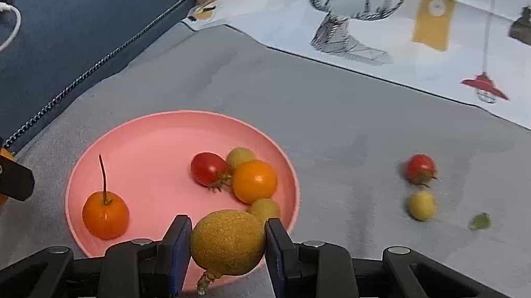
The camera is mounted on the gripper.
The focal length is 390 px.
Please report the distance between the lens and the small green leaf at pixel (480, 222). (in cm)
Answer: The small green leaf at pixel (480, 222) sits about 31.1 centimeters away.
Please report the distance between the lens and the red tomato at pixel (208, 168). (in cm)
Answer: The red tomato at pixel (208, 168) sits about 33.8 centimeters away.
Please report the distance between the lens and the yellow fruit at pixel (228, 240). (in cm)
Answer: The yellow fruit at pixel (228, 240) sits about 13.0 centimeters away.
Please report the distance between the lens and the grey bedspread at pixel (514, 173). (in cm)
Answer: The grey bedspread at pixel (514, 173) sits about 35.5 centimeters away.
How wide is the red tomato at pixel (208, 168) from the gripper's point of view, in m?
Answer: I'd estimate 0.035 meters.
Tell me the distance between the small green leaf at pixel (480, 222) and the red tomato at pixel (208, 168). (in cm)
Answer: Roughly 26.9 centimeters.
